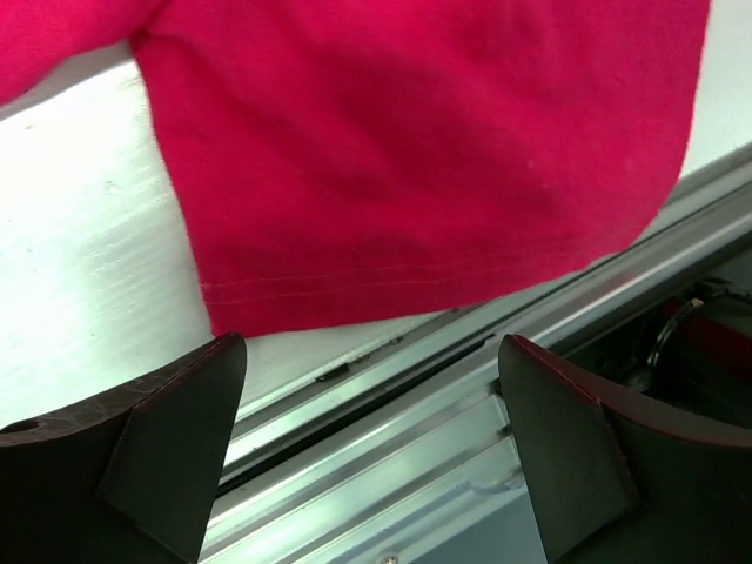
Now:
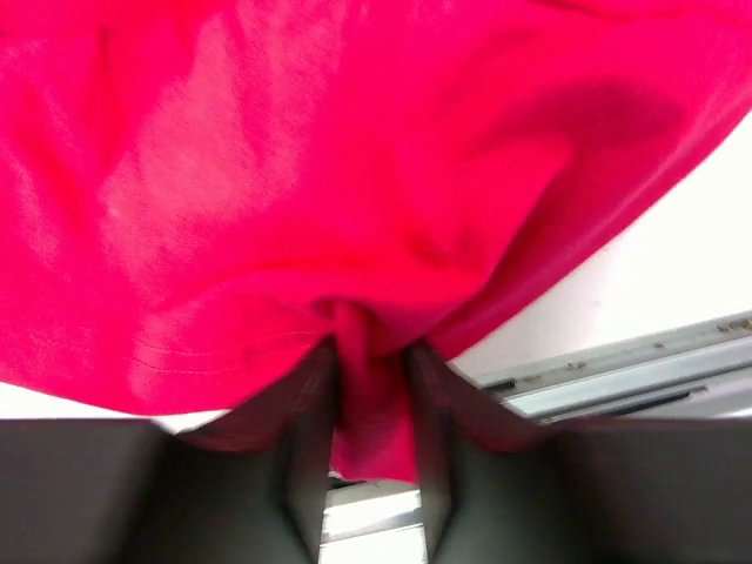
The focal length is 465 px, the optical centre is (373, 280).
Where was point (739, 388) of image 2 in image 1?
[525, 322]
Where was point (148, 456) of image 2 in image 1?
on the gripper
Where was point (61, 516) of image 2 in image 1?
on the gripper
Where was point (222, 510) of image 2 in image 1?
on the gripper
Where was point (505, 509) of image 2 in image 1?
on the gripper
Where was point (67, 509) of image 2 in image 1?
on the gripper
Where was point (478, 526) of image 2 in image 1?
on the gripper
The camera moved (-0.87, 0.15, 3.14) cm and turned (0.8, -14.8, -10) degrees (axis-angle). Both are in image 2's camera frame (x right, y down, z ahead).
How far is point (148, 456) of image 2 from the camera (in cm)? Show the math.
Same point in image 1: it moves with the camera, so can't triangulate
Estimated depth ≈ 3.5 cm
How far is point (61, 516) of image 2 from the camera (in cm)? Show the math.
Same point in image 1: it moves with the camera, so can't triangulate
Estimated depth ≈ 2.9 cm
